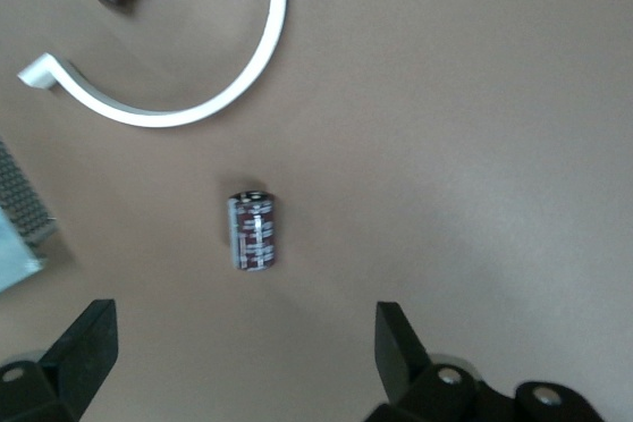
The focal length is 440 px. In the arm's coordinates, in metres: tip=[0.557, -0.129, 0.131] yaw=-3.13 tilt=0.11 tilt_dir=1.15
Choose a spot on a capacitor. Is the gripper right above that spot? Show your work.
Capacitor: at (251, 210)
Spot straight below the gripper: (266, 219)
Error right in the picture: about -0.009 m
Error up in the picture: about 0.006 m
Picture right, in the arm's axes = (cos(yaw), sin(yaw)) = (cos(-3.13), sin(-3.13)) = (-1.000, -0.012)
Picture up, in the arm's axes = (-sin(yaw), cos(yaw)) = (0.012, -1.000)
Move = error right * picture right + error up * picture up = -0.009 * (-1.000, -0.012) + 0.006 * (0.012, -1.000) = (0.009, -0.006) m
Goal = tip + move = (0.557, -0.129) + (0.009, -0.006) = (0.566, -0.135) m
Distance to move = sqrt(0.009^2 + (-0.006)^2) = 0.011 m
Lined up (within 0.02 m)? 0.011 < 0.02, so yes
